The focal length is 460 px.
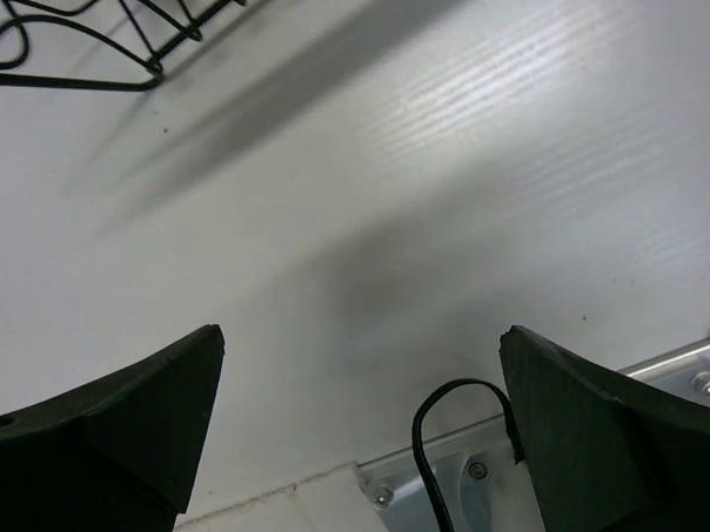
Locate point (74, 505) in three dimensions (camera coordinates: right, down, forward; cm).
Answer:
(-4.4, 3.8, 7.4)

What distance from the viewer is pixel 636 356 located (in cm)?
22.7

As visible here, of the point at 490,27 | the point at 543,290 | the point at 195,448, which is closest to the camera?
the point at 195,448

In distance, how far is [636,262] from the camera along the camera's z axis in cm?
21.6

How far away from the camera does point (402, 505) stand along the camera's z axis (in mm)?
261

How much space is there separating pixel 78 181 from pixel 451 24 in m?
0.226

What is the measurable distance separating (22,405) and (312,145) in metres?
0.284

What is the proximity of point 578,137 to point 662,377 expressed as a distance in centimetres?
12.5

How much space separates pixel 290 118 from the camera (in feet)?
0.777

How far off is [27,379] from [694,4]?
437 millimetres

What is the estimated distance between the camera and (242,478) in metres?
0.303

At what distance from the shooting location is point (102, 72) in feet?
0.836

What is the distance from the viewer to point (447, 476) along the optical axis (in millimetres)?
253

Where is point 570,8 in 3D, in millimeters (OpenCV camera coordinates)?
(94, -113, 197)

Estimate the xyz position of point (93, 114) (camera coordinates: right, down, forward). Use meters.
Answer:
(-0.147, -0.085, 0.262)

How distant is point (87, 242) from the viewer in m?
0.285

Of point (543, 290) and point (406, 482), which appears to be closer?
point (543, 290)

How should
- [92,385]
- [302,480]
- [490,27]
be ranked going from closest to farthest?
[92,385] → [490,27] → [302,480]

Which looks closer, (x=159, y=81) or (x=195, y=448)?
(x=195, y=448)

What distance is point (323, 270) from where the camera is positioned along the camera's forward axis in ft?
0.833

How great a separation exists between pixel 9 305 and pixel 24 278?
0.025m

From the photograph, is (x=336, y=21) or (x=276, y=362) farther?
(x=276, y=362)

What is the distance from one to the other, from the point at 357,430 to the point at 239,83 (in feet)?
0.668
